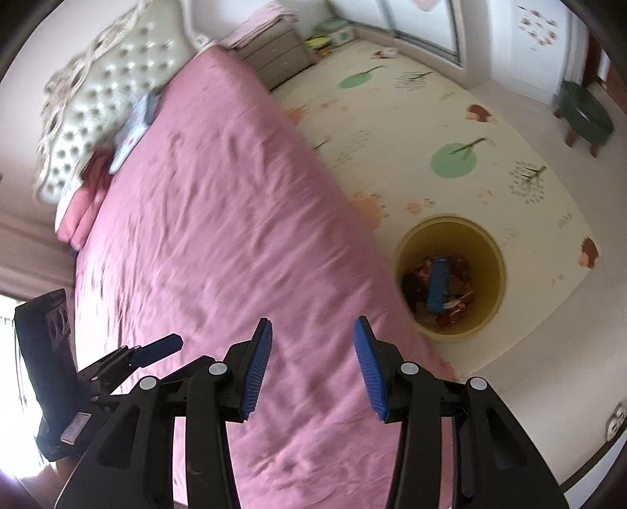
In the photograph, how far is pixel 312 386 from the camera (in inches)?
11.30

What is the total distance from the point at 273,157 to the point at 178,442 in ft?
2.16

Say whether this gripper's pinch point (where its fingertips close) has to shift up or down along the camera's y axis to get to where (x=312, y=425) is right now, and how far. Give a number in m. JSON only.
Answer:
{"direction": "down", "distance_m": 0.182}

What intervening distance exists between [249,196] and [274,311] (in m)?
0.22

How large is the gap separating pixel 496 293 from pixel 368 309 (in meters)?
0.38

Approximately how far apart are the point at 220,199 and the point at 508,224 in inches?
35.13

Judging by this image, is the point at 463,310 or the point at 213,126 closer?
the point at 213,126

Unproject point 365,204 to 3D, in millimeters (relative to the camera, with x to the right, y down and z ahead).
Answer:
(199, -222, 874)

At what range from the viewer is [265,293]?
0.35 metres

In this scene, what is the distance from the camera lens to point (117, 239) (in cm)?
74.0

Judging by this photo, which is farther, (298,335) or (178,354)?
(178,354)

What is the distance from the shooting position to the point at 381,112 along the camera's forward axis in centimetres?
93.4

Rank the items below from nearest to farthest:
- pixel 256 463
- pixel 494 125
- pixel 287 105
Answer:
pixel 256 463
pixel 494 125
pixel 287 105

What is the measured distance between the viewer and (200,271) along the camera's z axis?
0.43 m

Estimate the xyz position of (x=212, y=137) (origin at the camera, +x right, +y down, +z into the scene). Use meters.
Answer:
(-0.266, -0.334, 0.538)

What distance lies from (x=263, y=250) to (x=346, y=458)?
0.33 m

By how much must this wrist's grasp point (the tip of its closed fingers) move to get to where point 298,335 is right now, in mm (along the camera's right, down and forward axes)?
(-19, 61, 186)

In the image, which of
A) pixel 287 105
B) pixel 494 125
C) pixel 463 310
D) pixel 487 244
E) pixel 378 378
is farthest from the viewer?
pixel 287 105

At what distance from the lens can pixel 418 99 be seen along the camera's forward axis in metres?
0.86

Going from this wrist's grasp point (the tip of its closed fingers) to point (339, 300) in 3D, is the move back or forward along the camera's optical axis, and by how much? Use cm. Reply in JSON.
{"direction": "forward", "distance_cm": 17.8}

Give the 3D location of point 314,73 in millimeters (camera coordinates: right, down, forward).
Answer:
(15, -1236, 1208)

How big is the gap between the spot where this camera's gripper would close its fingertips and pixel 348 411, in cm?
19.8

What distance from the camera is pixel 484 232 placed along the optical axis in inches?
17.57

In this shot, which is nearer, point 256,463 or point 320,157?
point 256,463

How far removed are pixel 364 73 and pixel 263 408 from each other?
1.53 meters

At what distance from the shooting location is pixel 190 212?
19.25 inches

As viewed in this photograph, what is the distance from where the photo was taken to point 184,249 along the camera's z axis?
1.540 ft
